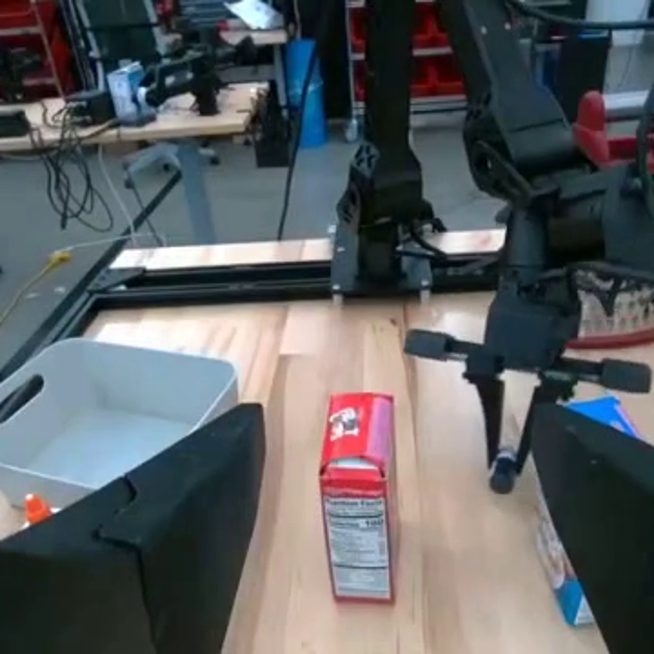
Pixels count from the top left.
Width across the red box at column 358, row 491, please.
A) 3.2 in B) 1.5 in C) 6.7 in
B

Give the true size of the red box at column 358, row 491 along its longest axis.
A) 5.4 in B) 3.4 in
A

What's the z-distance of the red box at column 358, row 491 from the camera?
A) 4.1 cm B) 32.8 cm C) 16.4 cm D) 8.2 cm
B

